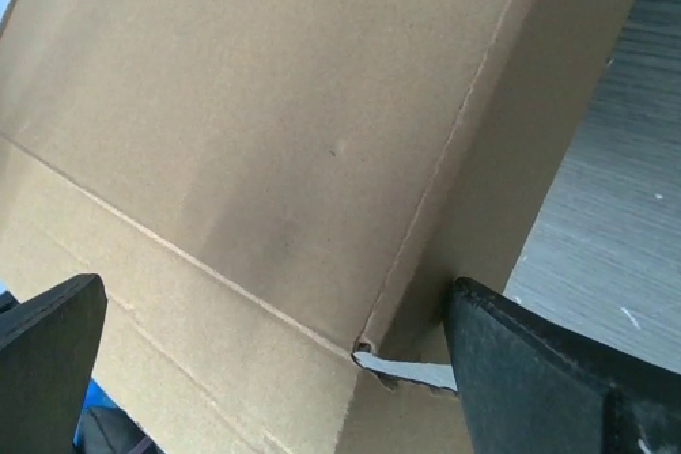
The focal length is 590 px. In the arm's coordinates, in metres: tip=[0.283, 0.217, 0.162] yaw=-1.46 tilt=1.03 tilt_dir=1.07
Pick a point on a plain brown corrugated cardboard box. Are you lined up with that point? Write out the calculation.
Plain brown corrugated cardboard box: at (286, 86)
Where the gripper would land if it went straight down: (272, 285)
Gap right in the picture ≈ -0.019 m (as if seen from straight overhead; perspective puts the point's pixel right of the landing spot)
Gap up in the picture ≈ 0.046 m
Picture right, in the arm's axes = (cos(yaw), sin(yaw)) = (cos(-1.46), sin(-1.46)) = (0.111, -0.994)
Picture up, in the arm's axes = (-sin(yaw), cos(yaw)) = (0.994, 0.111)
Move = gap right × picture right + gap up × picture up = -0.019 × (0.111, -0.994) + 0.046 × (0.994, 0.111) = (0.044, 0.024) m
Target = tip + move = (0.283, 0.217) + (0.044, 0.024) = (0.327, 0.241) m
Length of the move = √(0.044² + 0.024²) = 0.050 m
Lined up (within 0.02 m)? 0.050 ≥ 0.02, so no
